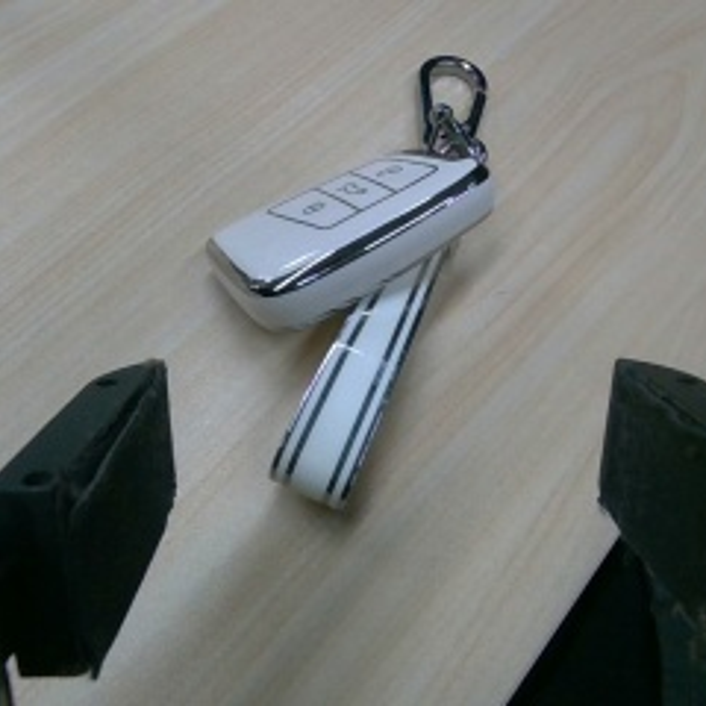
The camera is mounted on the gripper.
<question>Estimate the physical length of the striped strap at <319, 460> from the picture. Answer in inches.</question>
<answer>It measures roughly 2.1 in.</answer>
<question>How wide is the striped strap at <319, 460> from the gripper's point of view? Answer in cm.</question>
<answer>It measures about 1.6 cm.</answer>
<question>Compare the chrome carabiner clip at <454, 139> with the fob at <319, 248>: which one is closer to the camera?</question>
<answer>The fob is closer to the camera.</answer>
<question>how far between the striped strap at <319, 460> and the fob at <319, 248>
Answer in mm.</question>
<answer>About 46 mm.</answer>
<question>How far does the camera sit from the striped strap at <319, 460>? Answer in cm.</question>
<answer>About 13.5 cm from the camera.</answer>
